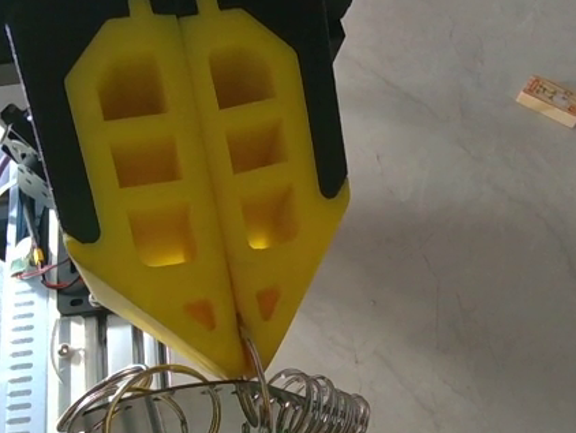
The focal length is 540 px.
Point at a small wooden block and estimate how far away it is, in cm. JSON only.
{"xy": [545, 96], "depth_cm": 51.8}
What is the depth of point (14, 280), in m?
0.46
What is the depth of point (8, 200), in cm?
49.6
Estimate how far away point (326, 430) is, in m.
0.12
